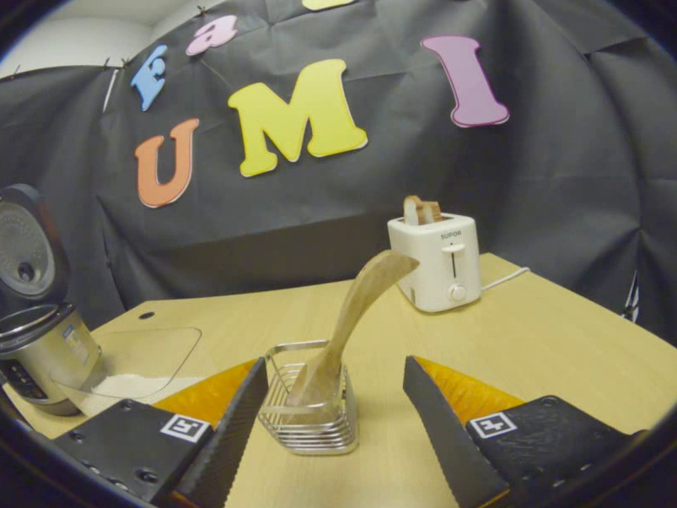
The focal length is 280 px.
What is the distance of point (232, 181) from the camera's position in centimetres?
69.8

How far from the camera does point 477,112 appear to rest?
1.658 feet

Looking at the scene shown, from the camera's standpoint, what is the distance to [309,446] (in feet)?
0.615

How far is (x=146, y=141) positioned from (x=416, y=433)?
1.166 metres

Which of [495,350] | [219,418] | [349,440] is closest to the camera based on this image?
[219,418]

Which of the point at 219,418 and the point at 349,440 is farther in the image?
the point at 349,440

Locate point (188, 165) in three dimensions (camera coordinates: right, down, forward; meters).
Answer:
(-0.460, -0.314, 0.726)

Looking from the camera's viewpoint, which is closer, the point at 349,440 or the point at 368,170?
the point at 349,440

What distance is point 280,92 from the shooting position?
61.6 centimetres

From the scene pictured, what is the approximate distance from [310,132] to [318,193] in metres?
0.176

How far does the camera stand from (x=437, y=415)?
8.8 centimetres

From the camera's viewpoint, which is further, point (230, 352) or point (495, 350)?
point (230, 352)

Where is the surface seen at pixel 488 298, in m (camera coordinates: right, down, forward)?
(0.281, 0.091, 0.457)

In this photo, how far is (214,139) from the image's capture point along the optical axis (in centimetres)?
69.2

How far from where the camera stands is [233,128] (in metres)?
0.672

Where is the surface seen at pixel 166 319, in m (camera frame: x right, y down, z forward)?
(-0.466, 0.199, 0.627)

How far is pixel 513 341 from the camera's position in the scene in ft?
1.017

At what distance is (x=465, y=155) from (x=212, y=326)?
72.5cm

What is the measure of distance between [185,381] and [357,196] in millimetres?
556

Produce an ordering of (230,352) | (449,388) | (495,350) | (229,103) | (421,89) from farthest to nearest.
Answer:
(229,103)
(421,89)
(230,352)
(495,350)
(449,388)

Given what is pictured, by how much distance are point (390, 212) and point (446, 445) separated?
60.1cm

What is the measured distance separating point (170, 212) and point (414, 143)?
2.451 feet

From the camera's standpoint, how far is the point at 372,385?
11.72 inches
